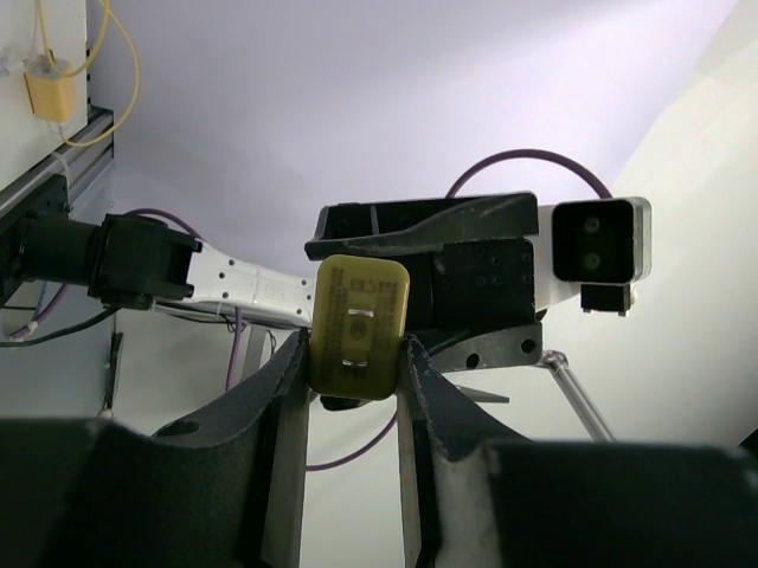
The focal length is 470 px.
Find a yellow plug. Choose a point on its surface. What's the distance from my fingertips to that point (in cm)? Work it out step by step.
Where the fingertips would meet: at (358, 342), depth ≈ 14.9 cm
Yellow plug: at (51, 89), depth ≈ 41.6 cm
Forward = object depth − fingertip depth = 41.6 − 14.9 = 26.7 cm
Right of the fingertips ≈ -29.0 cm
Down from the fingertips ≈ -19.7 cm
Distance = √(forward² + right² + down²) = √(26.7² + (-29.0)² + (-19.7)²) = 44.1 cm
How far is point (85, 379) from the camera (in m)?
0.750
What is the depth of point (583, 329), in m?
1.129
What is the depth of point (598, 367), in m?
1.217
